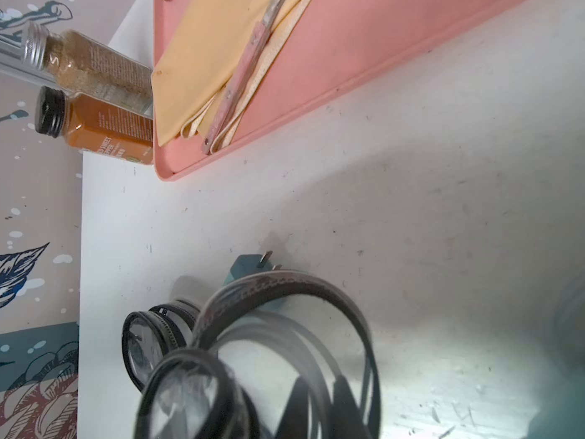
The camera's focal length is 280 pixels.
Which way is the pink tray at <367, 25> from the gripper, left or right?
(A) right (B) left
A
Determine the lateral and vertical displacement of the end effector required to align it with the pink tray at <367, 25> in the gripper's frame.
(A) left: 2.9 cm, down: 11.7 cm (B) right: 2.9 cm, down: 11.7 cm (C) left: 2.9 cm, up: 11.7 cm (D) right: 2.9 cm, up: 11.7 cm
D
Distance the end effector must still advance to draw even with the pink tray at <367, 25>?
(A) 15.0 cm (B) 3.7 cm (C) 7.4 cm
A
